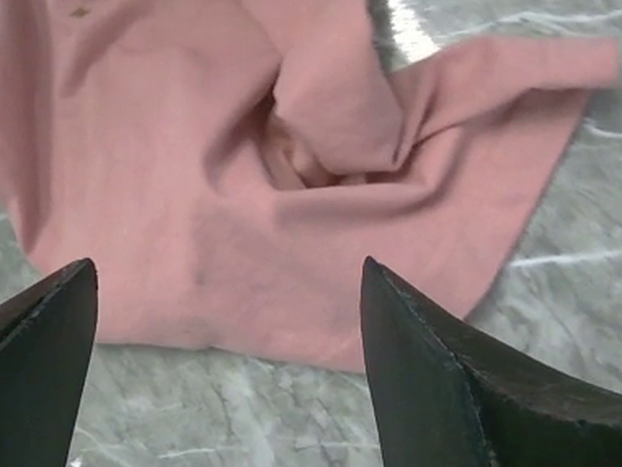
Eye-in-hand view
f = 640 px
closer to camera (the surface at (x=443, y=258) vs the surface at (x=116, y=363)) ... the surface at (x=443, y=258)
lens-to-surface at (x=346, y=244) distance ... 0.26 m
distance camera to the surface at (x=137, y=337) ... 0.30 m
